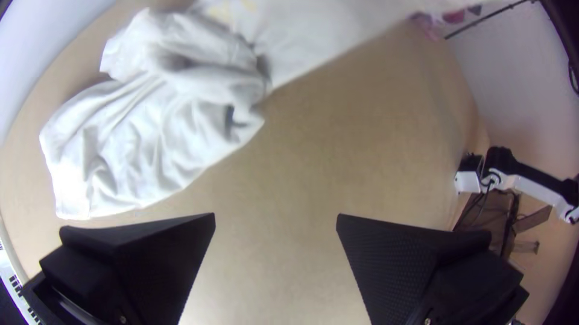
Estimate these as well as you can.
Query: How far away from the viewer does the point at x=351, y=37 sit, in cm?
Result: 27.6cm or so.
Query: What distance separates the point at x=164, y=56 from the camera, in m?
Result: Close to 0.209m.
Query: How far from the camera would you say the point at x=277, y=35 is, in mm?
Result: Roughly 245mm from the viewpoint.
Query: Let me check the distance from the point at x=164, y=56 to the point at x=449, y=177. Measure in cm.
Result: It comes to 54.5cm.
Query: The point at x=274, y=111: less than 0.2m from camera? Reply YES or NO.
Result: NO
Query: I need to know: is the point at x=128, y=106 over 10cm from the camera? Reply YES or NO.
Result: YES
